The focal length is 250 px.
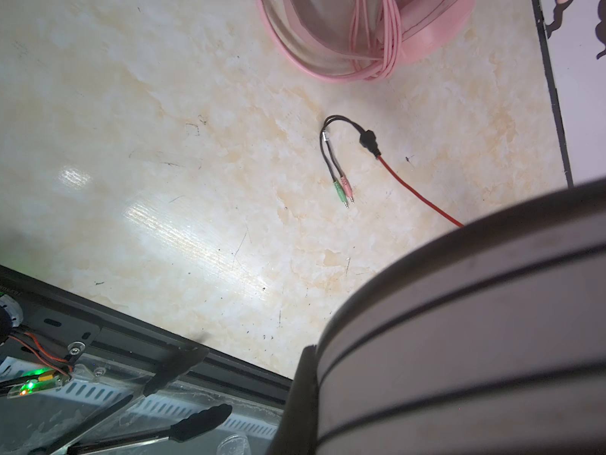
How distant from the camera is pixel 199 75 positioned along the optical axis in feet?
0.891

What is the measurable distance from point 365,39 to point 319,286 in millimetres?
340

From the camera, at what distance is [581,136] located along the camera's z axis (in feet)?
1.614

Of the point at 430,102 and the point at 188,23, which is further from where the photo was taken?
the point at 430,102

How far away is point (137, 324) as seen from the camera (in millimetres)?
360

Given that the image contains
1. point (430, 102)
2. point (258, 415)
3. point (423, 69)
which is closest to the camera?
point (423, 69)

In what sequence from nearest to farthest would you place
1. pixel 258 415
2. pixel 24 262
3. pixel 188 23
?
1. pixel 188 23
2. pixel 24 262
3. pixel 258 415

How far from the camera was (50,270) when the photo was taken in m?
0.305

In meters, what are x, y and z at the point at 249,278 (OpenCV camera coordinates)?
(-0.077, 0.069, 0.386)

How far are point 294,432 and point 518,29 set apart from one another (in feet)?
1.856

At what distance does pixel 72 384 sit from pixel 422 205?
561mm

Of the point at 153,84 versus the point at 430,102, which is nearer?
the point at 153,84

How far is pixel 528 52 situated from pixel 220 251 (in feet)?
1.884

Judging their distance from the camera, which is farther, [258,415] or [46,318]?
[258,415]

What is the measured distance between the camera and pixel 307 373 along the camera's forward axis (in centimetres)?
8.3

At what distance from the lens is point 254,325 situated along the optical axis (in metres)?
0.422

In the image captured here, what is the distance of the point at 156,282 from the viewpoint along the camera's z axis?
0.346m

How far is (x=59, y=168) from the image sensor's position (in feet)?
0.889

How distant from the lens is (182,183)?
0.309m

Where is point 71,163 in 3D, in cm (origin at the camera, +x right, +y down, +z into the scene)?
(-23.0, -6.0, 27.1)

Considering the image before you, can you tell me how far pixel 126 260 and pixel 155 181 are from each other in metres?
0.099

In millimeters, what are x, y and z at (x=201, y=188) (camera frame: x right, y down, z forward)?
(-121, -45, 317)

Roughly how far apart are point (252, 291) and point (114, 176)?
0.219m
